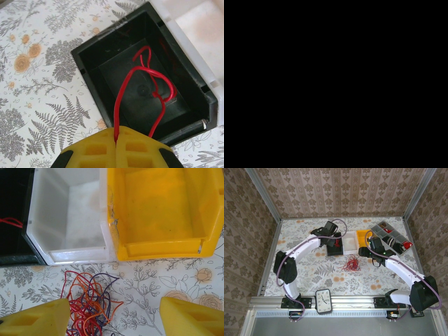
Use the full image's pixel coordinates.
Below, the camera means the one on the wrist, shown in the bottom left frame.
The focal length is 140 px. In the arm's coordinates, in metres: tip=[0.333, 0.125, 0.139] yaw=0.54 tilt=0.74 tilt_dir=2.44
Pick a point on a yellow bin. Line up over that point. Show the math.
Yellow bin: pixel (161, 210)
Going straight down, the gripper lands at: (137, 294)
Offset right in the picture ≈ 0.048 m
Offset up in the picture ≈ 0.132 m
Picture right, in the arm's axes = (cos(yaw), sin(yaw)) = (cos(0.54), sin(0.54)) = (0.858, 0.514)
Picture up, in the arm's axes = (-sin(yaw), cos(yaw)) = (-0.514, 0.858)
Move = offset right × picture right + offset up × picture up = 0.048 × (0.858, 0.514) + 0.132 × (-0.514, 0.858) = (-0.027, 0.138) m
Target = tip + move = (0.333, 0.125) + (-0.027, 0.138) = (0.306, 0.263) m
Length of the move = √((-0.027)² + 0.138²) = 0.141 m
Already lined up (within 0.02 m)? 0.141 ≥ 0.02, so no
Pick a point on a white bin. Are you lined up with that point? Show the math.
White bin: pixel (66, 217)
Going straight down, the gripper lands at: (137, 294)
Offset right in the picture ≈ -0.131 m
Offset up in the picture ≈ 0.149 m
Picture right, in the arm's axes = (cos(yaw), sin(yaw)) = (cos(0.54), sin(0.54)) = (0.858, 0.514)
Picture up, in the arm's axes = (-sin(yaw), cos(yaw)) = (-0.514, 0.858)
Move = offset right × picture right + offset up × picture up = -0.131 × (0.858, 0.514) + 0.149 × (-0.514, 0.858) = (-0.189, 0.061) m
Target = tip + move = (0.333, 0.125) + (-0.189, 0.061) = (0.144, 0.186) m
Length of the move = √((-0.189)² + 0.061²) = 0.199 m
Lined up (within 0.02 m)? 0.199 ≥ 0.02, so no
